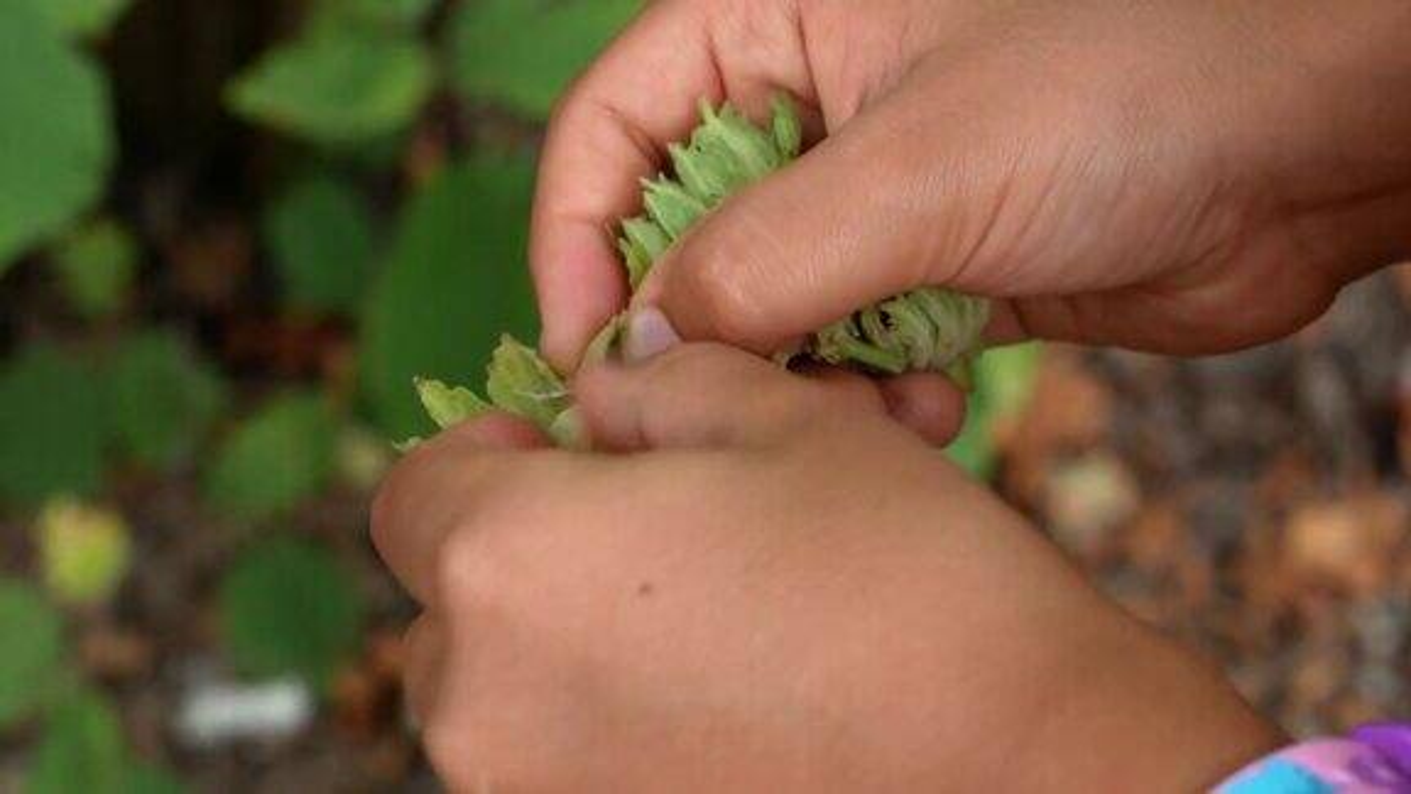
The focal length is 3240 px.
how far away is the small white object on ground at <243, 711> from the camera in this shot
77.3cm

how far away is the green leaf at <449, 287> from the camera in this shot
68.7cm

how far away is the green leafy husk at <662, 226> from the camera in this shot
53.2cm

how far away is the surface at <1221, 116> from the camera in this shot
53.3cm

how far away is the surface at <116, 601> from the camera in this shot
77.8cm

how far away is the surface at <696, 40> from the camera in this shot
55.0cm

